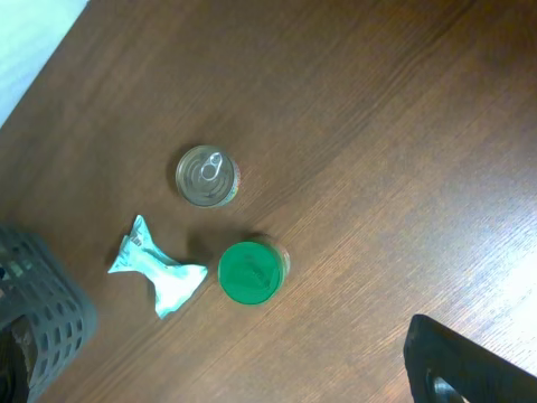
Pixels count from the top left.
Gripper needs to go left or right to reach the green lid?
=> Right
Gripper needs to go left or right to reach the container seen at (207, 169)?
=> Left
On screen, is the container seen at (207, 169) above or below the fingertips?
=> Above
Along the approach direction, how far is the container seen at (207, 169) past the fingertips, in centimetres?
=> 34.6 centimetres
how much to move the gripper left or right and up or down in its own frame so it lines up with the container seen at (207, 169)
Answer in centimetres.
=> 2.1 centimetres left, 7.8 centimetres down
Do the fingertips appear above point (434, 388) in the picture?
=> Yes
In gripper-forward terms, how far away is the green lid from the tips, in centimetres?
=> 24.0 centimetres
